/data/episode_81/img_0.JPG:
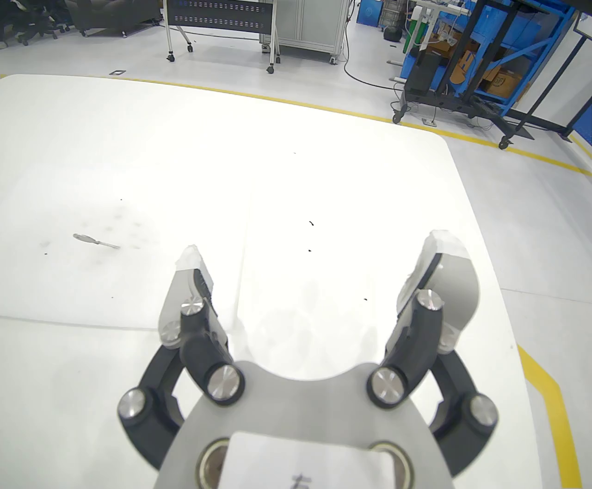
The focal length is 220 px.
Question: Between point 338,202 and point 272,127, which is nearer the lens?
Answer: Point 338,202 is the nearer one.

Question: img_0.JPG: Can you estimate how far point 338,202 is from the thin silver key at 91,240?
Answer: 11.5 inches or so.

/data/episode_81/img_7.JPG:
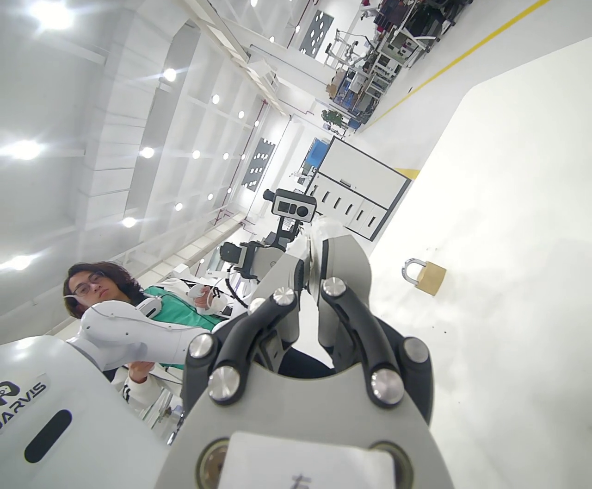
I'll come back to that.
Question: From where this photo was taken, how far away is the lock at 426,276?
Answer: Estimated at 13.0 inches.

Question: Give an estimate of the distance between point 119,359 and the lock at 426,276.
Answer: It comes to 26.1 inches.

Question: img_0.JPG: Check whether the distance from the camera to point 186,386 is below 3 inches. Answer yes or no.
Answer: no

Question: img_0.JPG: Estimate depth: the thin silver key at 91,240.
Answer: The depth is 8.8 inches.

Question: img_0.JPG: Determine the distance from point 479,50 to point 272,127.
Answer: Looks like 98.2 inches.

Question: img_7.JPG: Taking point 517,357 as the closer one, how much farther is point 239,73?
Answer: I'd say 187.4 inches.

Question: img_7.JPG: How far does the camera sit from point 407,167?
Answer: 93.0 inches or so.

